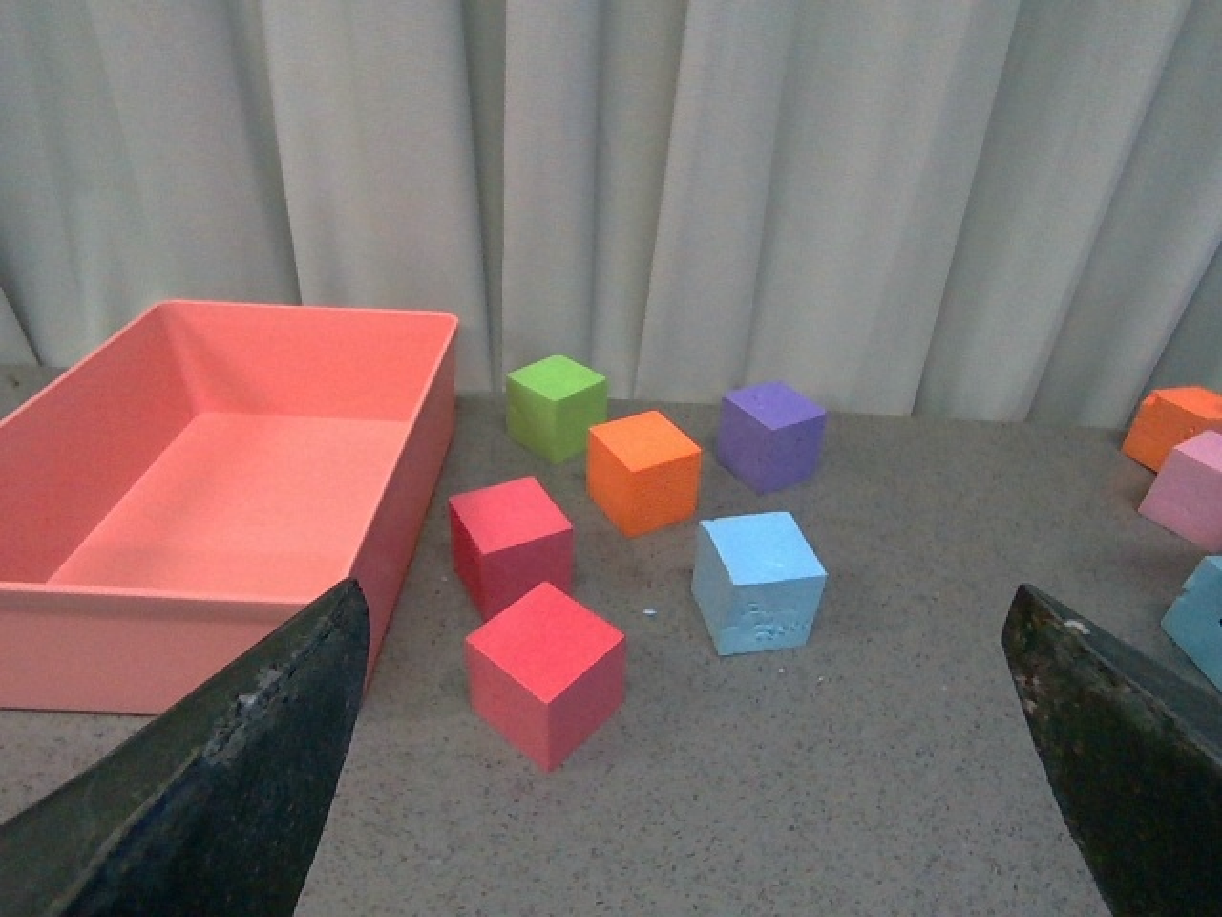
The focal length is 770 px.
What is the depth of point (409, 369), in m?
0.635
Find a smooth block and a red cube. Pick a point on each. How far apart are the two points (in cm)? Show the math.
Smooth block: at (545, 663), depth ≈ 37.5 cm
Red cube: at (510, 535), depth ≈ 45.5 cm
Difference across the image ≈ 6.2 cm
Depth difference = 45.5 - 37.5 = 8.0 cm
Straight-line distance = √(difference across the image² + depth difference²) = √(6.2² + 8.0²) = 10.1 cm
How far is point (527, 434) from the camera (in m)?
0.637
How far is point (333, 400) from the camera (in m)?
0.652
